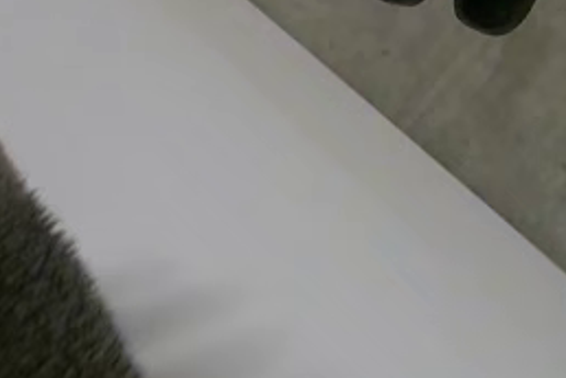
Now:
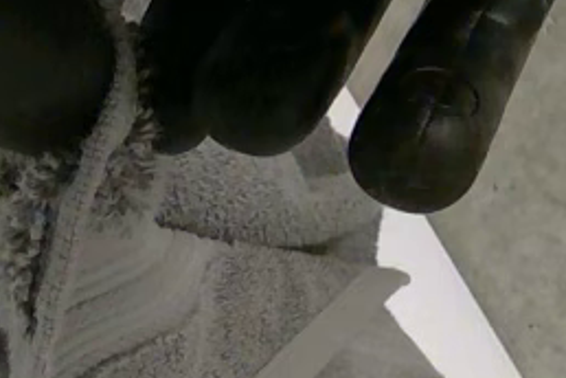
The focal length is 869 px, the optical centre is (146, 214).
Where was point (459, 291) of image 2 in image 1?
[563, 281]
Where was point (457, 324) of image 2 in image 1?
out of view
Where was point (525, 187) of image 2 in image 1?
out of view
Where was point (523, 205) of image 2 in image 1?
out of view
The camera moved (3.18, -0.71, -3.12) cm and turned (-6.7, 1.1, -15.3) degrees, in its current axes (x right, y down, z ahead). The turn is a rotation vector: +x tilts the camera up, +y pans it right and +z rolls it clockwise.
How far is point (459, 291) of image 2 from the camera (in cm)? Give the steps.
Same point in image 1: (563, 281)
Lens distortion: small
Corrected for the turn = (563, 281) rotated by (6.7, -1.1, 15.3) degrees = (521, 284)
Shift in x = 521 − 459 = 62 px
Pixels from centre = 521 − 146 = 375 px
Depth = (focal length × move right − pixels from centre × move ahead) ÷ shift = (869 × 3.18 − 375 × (-3.12)) ÷ 62 = (2763.42 − (-1170)) ÷ 62 = 3933.42 ÷ 62 = 63.4 cm
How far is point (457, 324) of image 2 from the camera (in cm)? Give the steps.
Same point in image 1: out of view, so can't triangulate
Depth by eye ≈ 60.1 cm
